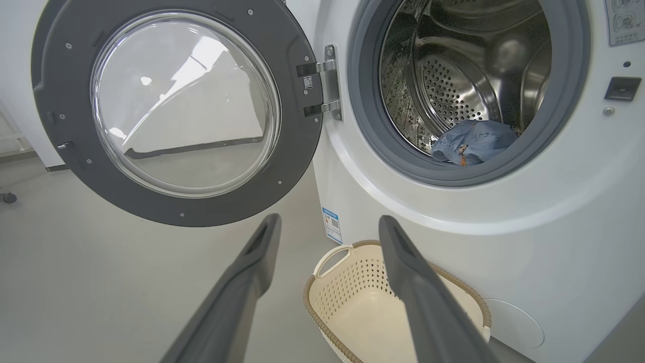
Operator: what depth is the door at (60,101) at
Robot: 33.9 cm
Operator: how far is the door at (60,101) from the surface at (194,26) in real life
Robot: 22.3 cm
Operator: How far is the surface at (461,63) to the surface at (517,232)?
Robot: 43.7 cm
Operator: From this vantage point, how far off is the surface at (194,26)?
Robot: 34.3 cm
